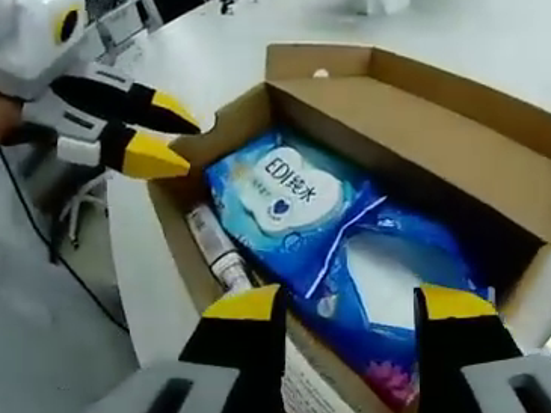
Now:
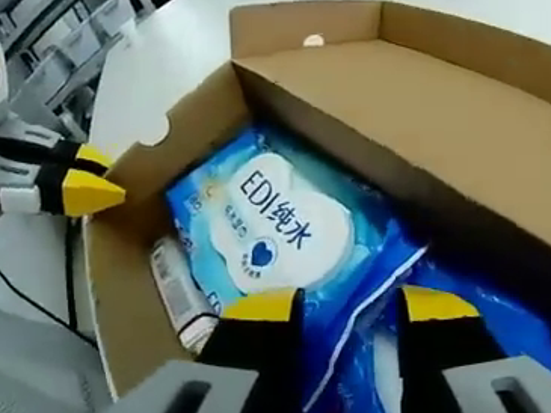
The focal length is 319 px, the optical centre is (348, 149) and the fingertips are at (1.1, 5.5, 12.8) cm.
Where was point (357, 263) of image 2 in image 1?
[344, 211]
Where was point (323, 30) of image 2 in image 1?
[328, 66]
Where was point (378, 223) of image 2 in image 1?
[358, 187]
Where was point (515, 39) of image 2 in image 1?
[465, 83]
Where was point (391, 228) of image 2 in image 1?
[365, 186]
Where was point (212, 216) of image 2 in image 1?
[241, 187]
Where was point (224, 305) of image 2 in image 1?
[251, 241]
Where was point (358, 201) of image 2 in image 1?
[346, 174]
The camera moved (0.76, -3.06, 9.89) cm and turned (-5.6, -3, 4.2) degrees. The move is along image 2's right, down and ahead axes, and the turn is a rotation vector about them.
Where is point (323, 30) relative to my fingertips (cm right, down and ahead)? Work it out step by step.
Same point in image 1: (328, 66)
Lens distortion: small
Corrected for the turn = (328, 66) rotated by (5.6, 3, -4.2) degrees = (337, 33)
Shift in x = 337 - 323 = 14 px
Pixels from centre = 337 - 348 = -11 px
Depth = (focal length * move right - pixels from centre * move ahead) / shift = (319 * 0.76 - (-11) * 9.89) / 14 = (242.44 - (-108.79)) / 14 = 351.23 / 14 = 25.1 cm
Right of the camera: about -2.0 cm
Down from the camera: about -9.9 cm
From the fingertips = (right, down, depth) - fingertips = (-2.0, -9.9, 25.1) - (1.1, 5.5, 12.8) = (-3.1, -15.4, 12.3) cm
Between the fingers? no
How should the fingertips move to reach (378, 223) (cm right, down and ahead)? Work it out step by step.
Same point in image 1: (358, 187)
Lens distortion: small
Corrected for the turn = (358, 187) rotated by (5.6, 3, -4.2) degrees = (376, 154)
Shift in y = 154 - 223 = -69 px
Pixels from centre = 154 - 149 = 5 px
Depth = (focal length * move down - pixels from centre * move ahead) / shift = (319 * (-3.06) - 5 * 9.89) / (-69) = (-976.14 - 49.45) / (-69) = -1025.59 / (-69) = 14.9 cm
Right of the camera = (x - centre x) * depth / focal length = (378 - 348) * 14.9 / 319 = 1.4 cm
Down from the camera = (y - centre y) * depth / focal length = (223 - 149) * 14.9 / 319 = 3.5 cm
From the fingertips = (right, down, depth) - fingertips = (1.4, 3.5, 14.9) - (1.1, 5.5, 12.8) = (0.3, -2.0, 2.1) cm
Between the fingers? no
